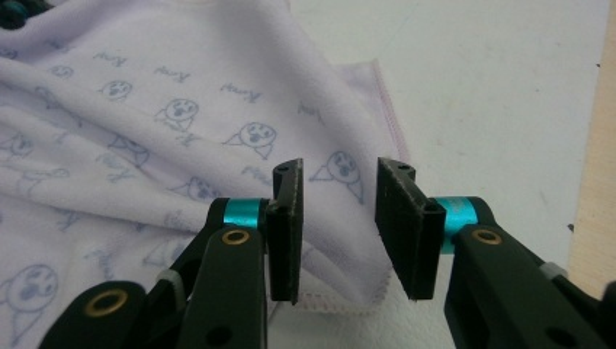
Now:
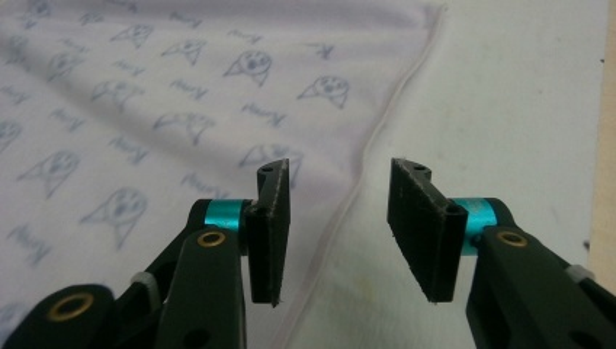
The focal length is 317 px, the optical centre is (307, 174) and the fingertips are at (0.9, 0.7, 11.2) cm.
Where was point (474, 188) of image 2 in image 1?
[469, 173]
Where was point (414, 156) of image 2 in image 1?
[416, 143]
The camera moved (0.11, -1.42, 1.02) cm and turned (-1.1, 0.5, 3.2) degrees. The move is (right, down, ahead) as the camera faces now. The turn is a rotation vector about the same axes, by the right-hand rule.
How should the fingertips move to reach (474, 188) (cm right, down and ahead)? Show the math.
Match in image 1: (469, 173)
Lens distortion: small
With the camera's turn undone = (469, 173) rotated by (1.1, -0.5, -3.2) degrees = (465, 158)
Parallax in y = 158 - 188 = -30 px
Pixels from centre = 158 - 174 = -16 px
Depth = (focal length · move down - pixels from centre · move ahead) / parallax = (317 · (-1.42) - (-16) · 1.02) / (-30) = (-450.14 - (-16.32)) / (-30) = -433.82 / (-30) = 14.5 cm
Right of the camera = (x - centre x) · depth / focal length = (474 - 307) · 14.5 / 317 = 7.6 cm
Down from the camera = (y - centre y) · depth / focal length = (188 - 174) · 14.5 / 317 = 0.6 cm
From the fingertips = (right, down, depth) - fingertips = (7.6, 0.6, 14.5) - (0.9, 0.7, 11.2) = (6.7, -0.1, 3.3) cm
Between the fingers? no
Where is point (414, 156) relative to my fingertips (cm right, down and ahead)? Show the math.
Match in image 1: (416, 143)
Lens distortion: small
With the camera's turn undone = (416, 143) rotated by (1.1, -0.5, -3.2) degrees = (411, 131)
Parallax in y = 131 - 156 = -25 px
Pixels from centre = 131 - 174 = -43 px
Depth = (focal length · move down - pixels from centre · move ahead) / parallax = (317 · (-1.42) - (-43) · 1.02) / (-25) = (-450.14 - (-43.86)) / (-25) = -406.28 / (-25) = 16.3 cm
Right of the camera = (x - centre x) · depth / focal length = (414 - 307) · 16.3 / 317 = 5.5 cm
Down from the camera = (y - centre y) · depth / focal length = (156 - 174) · 16.3 / 317 = -0.9 cm
From the fingertips = (right, down, depth) - fingertips = (5.5, -0.9, 16.3) - (0.9, 0.7, 11.2) = (4.6, -1.6, 5.1) cm
Between the fingers? no
